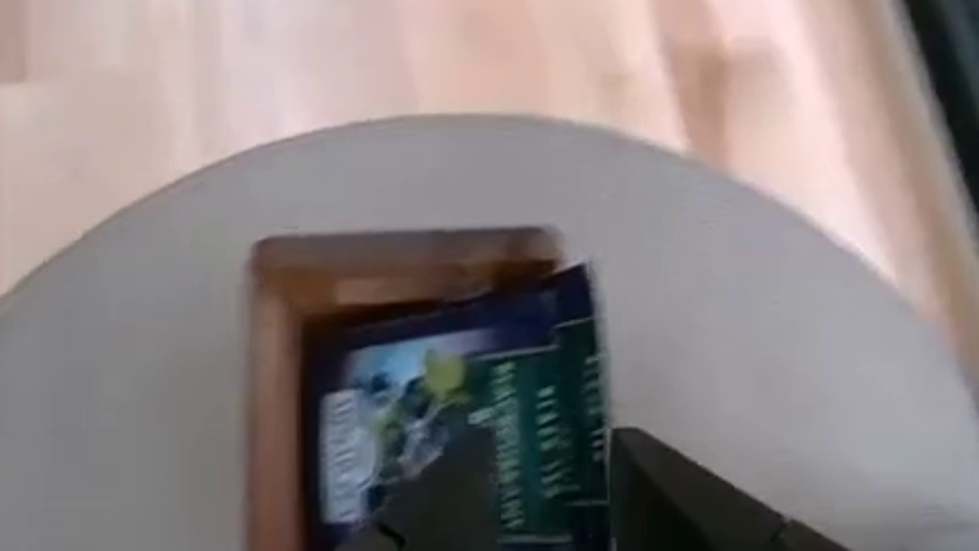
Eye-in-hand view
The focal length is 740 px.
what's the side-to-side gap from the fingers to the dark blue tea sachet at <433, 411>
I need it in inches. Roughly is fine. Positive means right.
-1
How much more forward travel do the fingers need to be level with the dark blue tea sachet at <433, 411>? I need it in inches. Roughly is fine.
2
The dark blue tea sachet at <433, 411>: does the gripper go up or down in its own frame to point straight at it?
down
